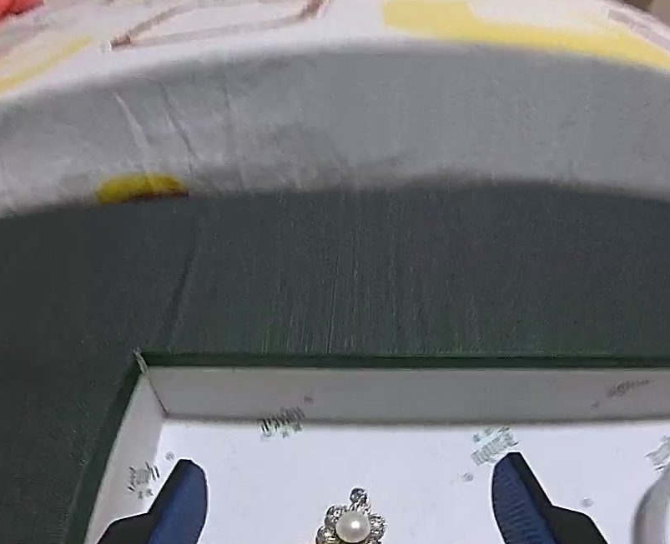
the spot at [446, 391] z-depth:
16.7 cm
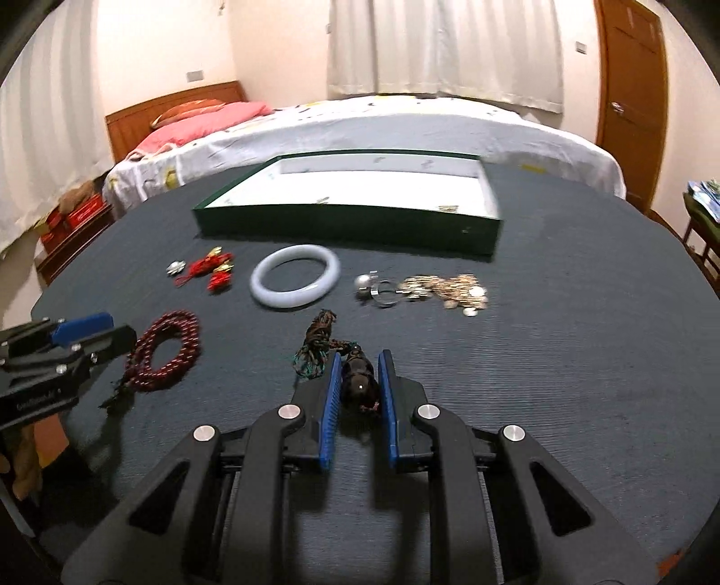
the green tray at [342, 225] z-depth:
23.6 cm
